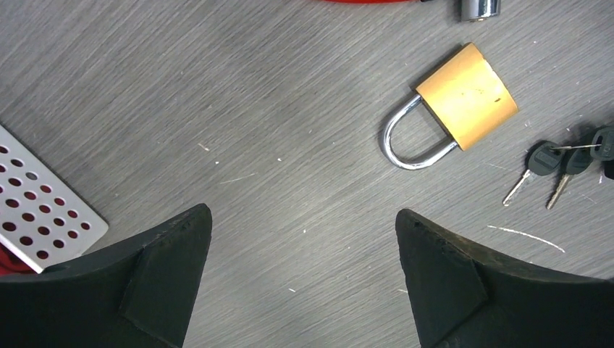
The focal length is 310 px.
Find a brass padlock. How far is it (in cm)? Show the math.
Pixel: (463, 93)
Edges: (419, 86), (466, 149)
Size in pixels = sqrt((466 - 419)**2 + (149 - 86)**2) = 79 px
Physical size ~ 6.4 cm
Depth = focal length * physical size / size in pixels = 310 * 6.4 / 79 = 25.1 cm
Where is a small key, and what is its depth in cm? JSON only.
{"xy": [544, 159], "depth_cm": 25.7}
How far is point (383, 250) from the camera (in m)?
0.30
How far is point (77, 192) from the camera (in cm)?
29.4
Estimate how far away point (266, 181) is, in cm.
28.2
